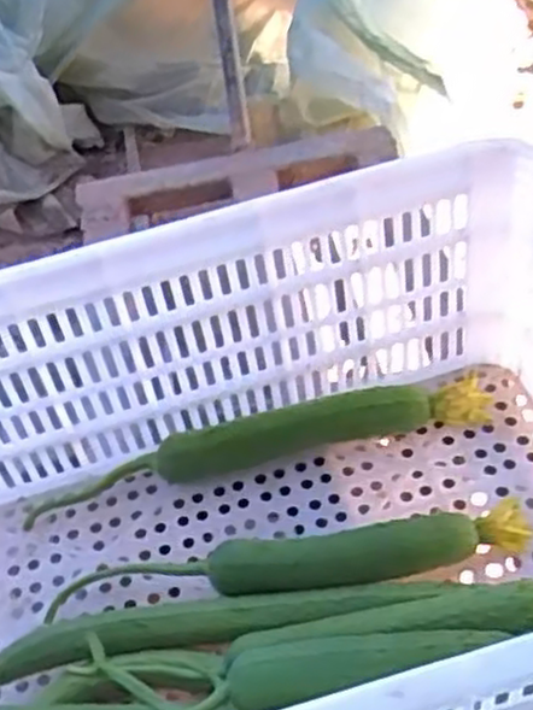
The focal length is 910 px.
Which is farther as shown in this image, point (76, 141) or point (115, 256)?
point (76, 141)

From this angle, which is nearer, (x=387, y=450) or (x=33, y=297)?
(x=33, y=297)

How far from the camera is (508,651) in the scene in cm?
46.1

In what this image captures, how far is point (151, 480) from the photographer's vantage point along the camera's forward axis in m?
0.868

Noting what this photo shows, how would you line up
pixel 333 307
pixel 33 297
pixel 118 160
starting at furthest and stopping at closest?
pixel 118 160
pixel 333 307
pixel 33 297

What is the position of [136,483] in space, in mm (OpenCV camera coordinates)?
(-124, 123, 869)

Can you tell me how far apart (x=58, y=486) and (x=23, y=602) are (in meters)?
0.114

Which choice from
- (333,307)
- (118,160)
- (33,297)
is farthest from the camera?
(118,160)

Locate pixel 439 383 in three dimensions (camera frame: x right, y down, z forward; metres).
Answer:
(0.168, 0.028, 0.896)

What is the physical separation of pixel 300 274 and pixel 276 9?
1264 mm

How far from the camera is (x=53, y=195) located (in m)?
1.543

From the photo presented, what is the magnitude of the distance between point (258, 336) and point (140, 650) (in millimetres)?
285

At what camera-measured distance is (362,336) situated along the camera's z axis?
0.861 meters

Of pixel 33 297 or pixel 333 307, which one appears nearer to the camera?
pixel 33 297

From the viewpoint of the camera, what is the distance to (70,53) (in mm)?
1708

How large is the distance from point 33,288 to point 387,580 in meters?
0.373

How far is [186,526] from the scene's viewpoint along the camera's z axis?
84.2cm

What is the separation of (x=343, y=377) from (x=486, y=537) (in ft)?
0.666

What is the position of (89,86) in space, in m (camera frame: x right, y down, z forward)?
(-0.340, -0.518, 1.714)

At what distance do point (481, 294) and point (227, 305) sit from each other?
9.79 inches

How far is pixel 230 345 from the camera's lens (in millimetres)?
823

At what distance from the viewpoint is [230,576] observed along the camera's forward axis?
76.6 cm

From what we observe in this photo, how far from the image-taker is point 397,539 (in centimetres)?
75.2
